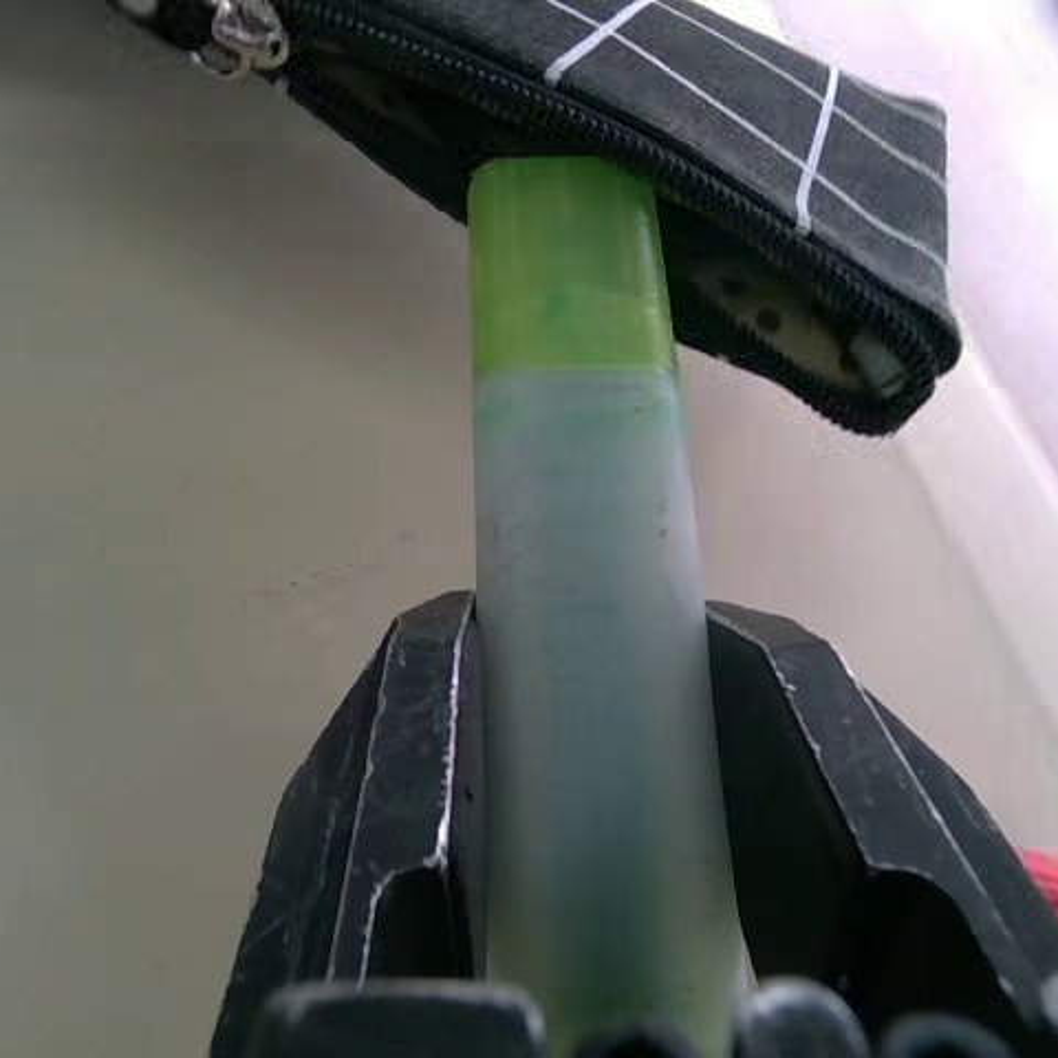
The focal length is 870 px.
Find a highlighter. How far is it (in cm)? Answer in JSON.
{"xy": [565, 461], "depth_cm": 8.9}
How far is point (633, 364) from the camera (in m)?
0.094
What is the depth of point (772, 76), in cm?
11.5
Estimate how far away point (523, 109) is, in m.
0.096
